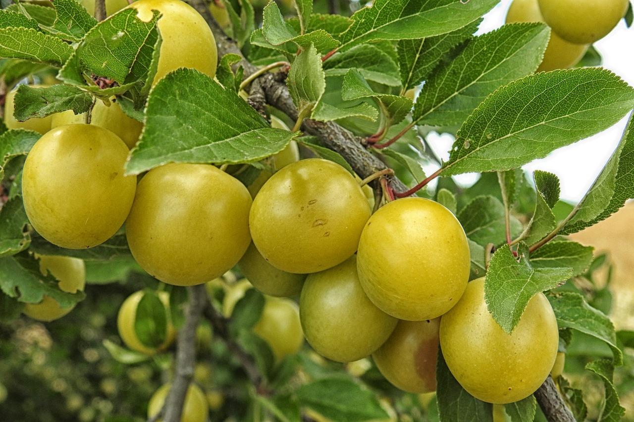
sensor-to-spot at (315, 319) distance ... 255 millimetres
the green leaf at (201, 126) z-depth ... 202 millimetres
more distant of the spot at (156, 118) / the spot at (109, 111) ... The spot at (109, 111)
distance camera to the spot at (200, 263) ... 238 millimetres
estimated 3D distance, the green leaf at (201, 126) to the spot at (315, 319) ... 84 millimetres
